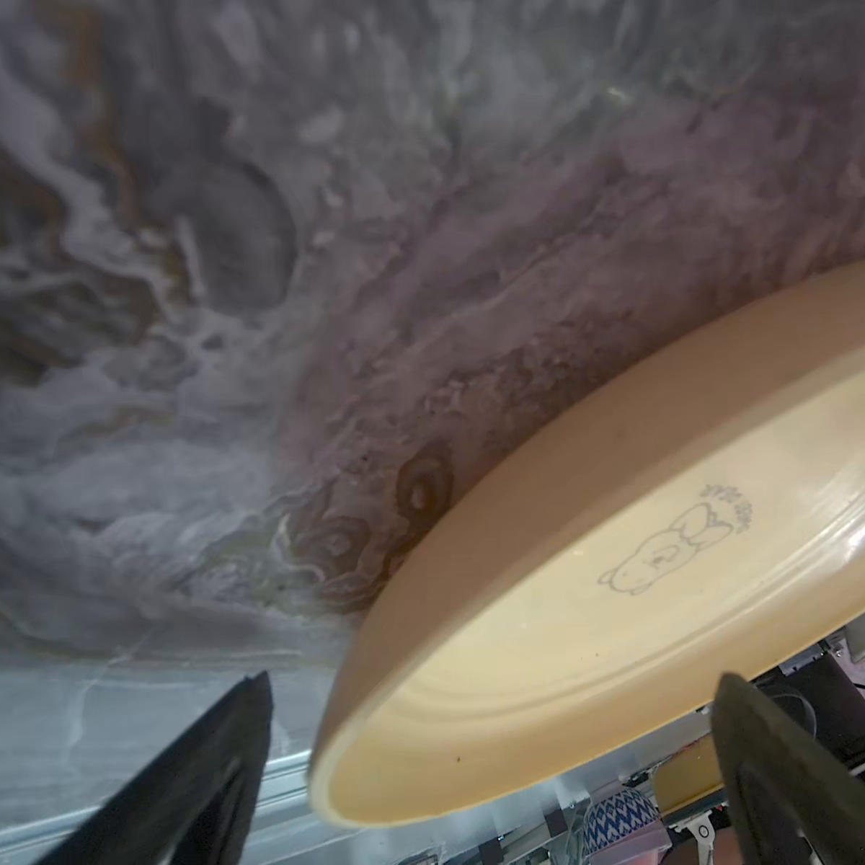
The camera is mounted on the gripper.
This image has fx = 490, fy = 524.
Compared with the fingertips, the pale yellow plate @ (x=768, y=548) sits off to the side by 9.2 centimetres right.
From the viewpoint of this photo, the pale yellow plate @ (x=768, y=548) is 15.8 centimetres away.
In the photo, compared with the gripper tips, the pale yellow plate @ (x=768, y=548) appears higher.
